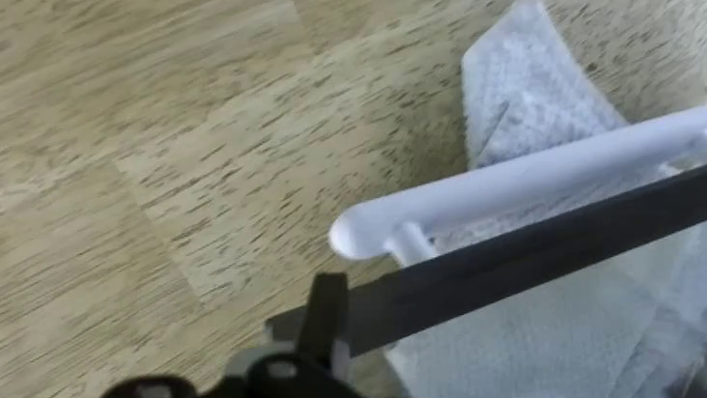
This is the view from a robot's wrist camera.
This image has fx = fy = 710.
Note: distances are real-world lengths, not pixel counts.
> I'd like to know the distance between point (x=229, y=165) and point (x=132, y=136).
3.4 centimetres.
> Where along the depth axis is point (x=62, y=143), counting from the camera?
23.4 centimetres.
> What's the distance from my viewpoint to point (x=330, y=47)?
26.2 centimetres.
> Find the distance between point (x=229, y=165) and the camera.
25.7 centimetres.
> Give me the depth of point (x=385, y=36).
26.9 centimetres.
> What's the distance from my viewpoint to point (x=41, y=145)?
23.2 centimetres.
> For point (x=132, y=136) and point (x=421, y=169), which is farther from the camera?
Point (x=421, y=169).
> Please estimate how far point (x=330, y=47) lies from point (x=385, y=36).
2.3 centimetres.
